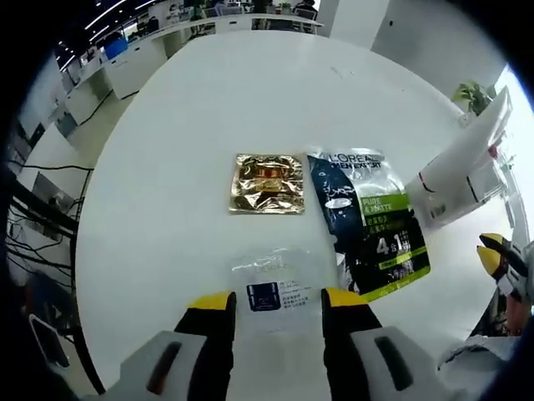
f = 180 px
Is pulling the dark green-and-black sachet near (371,221) to the right in the photo a way to move it away from the gold sachet near (267,182)?
yes

If I drag the gold sachet near (267,182) straight toward the dark green-and-black sachet near (371,221), which way does it move in the image, right or left?
right

